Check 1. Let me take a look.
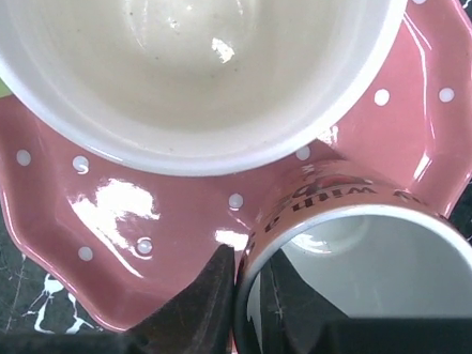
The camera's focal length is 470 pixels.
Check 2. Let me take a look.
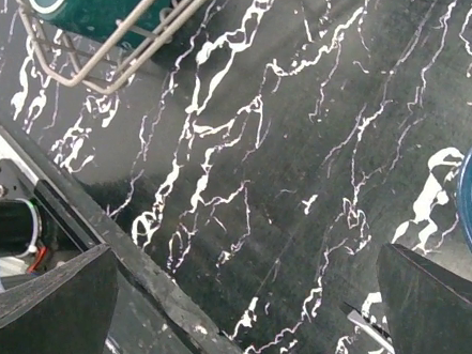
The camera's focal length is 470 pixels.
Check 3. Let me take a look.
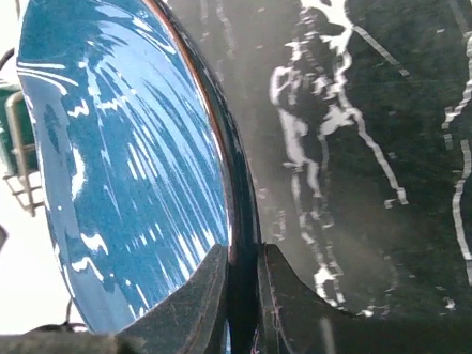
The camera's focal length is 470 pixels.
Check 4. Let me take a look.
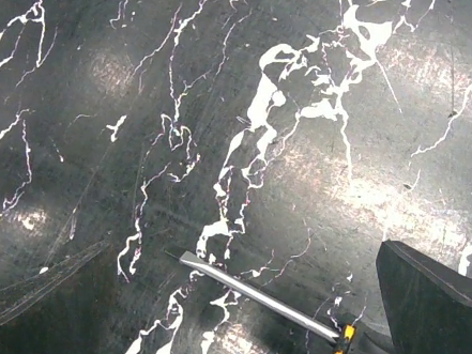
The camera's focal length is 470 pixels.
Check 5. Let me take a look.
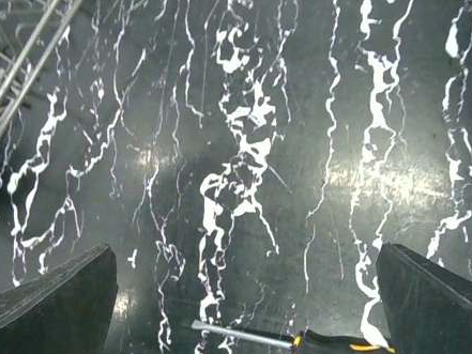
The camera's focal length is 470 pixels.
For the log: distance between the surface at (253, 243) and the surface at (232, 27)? Roughly 7.6 inches.
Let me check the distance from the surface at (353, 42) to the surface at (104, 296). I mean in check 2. 10.1 inches or so.
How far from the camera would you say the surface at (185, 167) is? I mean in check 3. It's about 7.2 inches away.
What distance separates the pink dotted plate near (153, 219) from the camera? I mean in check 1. Somewhere near 7.9 inches.
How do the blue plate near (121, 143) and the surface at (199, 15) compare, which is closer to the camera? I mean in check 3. The blue plate near (121, 143) is nearer the lens.
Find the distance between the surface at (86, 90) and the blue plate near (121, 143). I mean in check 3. Around 1.1 inches, point to point.
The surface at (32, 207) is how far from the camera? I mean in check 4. Somewhere near 10.4 inches.
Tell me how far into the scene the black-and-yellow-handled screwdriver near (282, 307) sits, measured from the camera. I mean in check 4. About 9.0 inches.
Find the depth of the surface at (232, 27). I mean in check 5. Depth: 16.6 inches.
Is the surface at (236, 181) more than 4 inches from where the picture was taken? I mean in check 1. yep
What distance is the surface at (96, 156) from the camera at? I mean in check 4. Maybe 10.4 inches.
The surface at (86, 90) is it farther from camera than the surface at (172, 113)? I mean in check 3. yep
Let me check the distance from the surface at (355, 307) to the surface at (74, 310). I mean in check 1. I get 5.1 inches.
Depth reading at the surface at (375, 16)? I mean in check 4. Approximately 10.0 inches.
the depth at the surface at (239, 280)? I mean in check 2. The surface at (239, 280) sits about 14.6 inches away.
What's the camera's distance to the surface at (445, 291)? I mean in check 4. Around 3.8 inches.
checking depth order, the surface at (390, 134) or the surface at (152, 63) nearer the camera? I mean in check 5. The surface at (390, 134), by the look of it.
